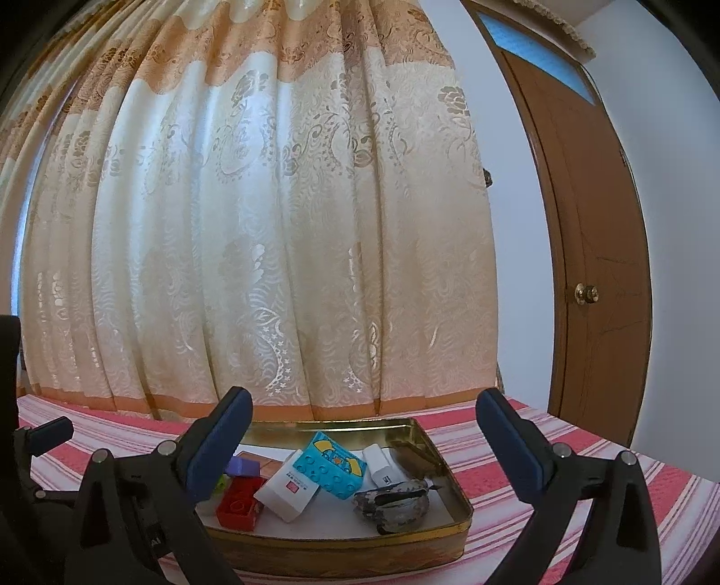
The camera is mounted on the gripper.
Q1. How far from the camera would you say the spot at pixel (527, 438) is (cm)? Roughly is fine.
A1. roughly 7 cm

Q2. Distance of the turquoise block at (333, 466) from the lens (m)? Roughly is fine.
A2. roughly 0.23 m

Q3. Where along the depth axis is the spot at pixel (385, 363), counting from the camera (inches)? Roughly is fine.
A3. roughly 17 in

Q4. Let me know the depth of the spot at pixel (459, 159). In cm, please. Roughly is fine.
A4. roughly 42 cm

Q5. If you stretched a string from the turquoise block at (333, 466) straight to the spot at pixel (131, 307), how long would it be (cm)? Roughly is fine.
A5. roughly 46 cm

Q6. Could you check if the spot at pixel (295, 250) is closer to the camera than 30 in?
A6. yes

